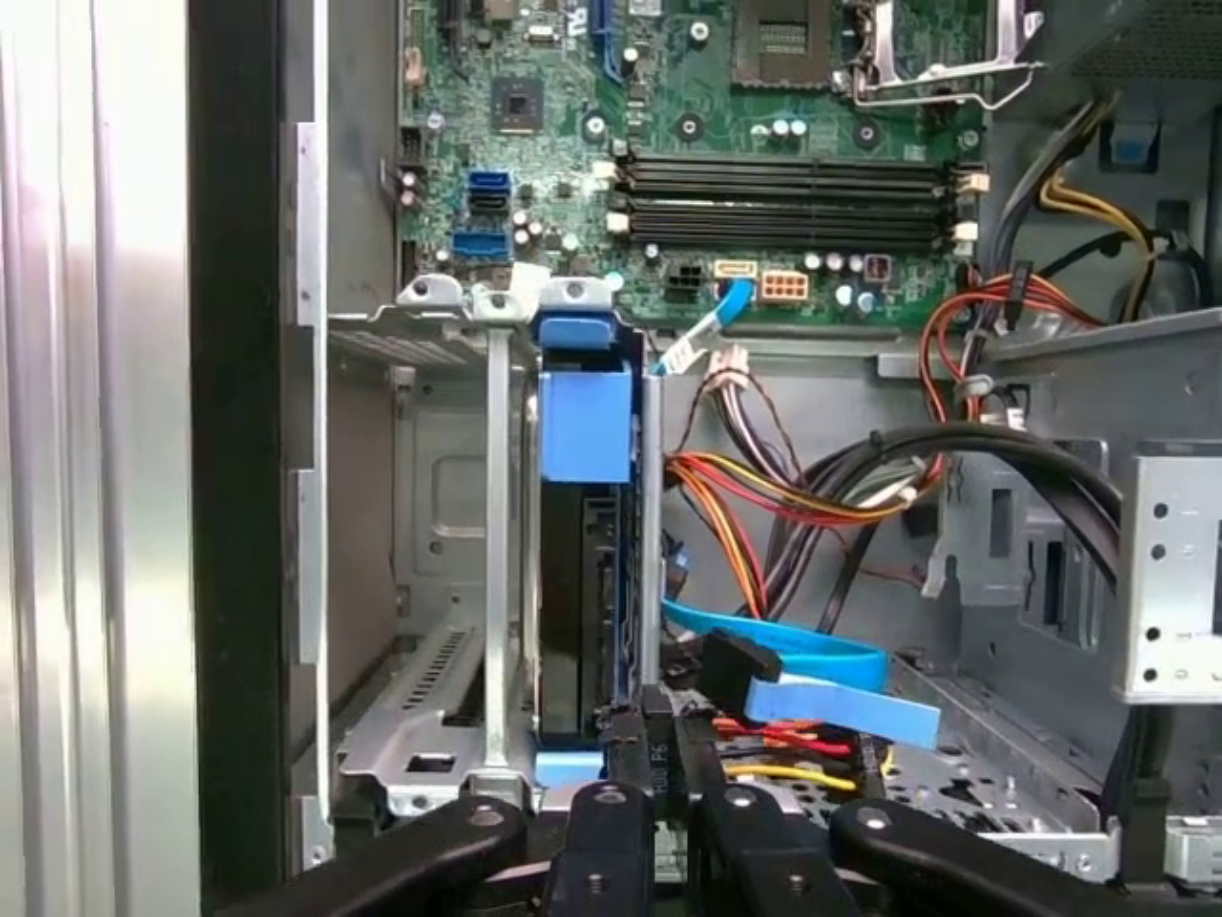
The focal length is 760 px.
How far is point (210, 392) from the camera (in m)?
0.162
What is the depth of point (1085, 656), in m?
0.248
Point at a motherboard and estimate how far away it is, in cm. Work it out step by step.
Position in the image: (663, 148)
Edge pixels: (398, 164), (976, 164)
Apparent size = 976 - 398 = 578 px
Real size ≈ 23.6 cm
Depth = focal length · real size / apparent size = 760 · 23.6 / 578 = 31.0 cm
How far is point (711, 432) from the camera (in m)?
0.330
